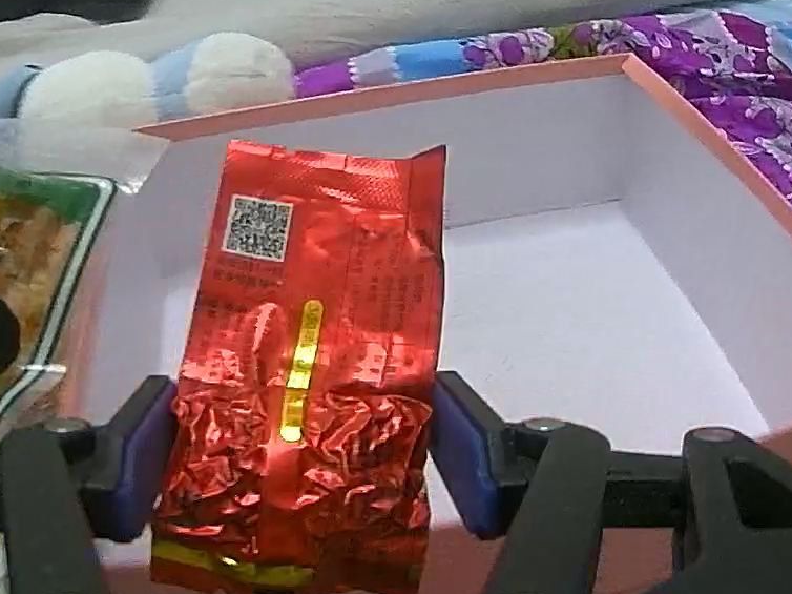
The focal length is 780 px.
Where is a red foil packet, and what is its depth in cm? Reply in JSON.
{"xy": [294, 487], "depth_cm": 12.9}
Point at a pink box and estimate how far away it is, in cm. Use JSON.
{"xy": [632, 283], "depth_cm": 46.4}
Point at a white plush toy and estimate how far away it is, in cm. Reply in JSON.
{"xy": [224, 69], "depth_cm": 57.1}
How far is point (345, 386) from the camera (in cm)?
13.9
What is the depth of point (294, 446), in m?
0.133
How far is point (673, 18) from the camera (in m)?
0.685
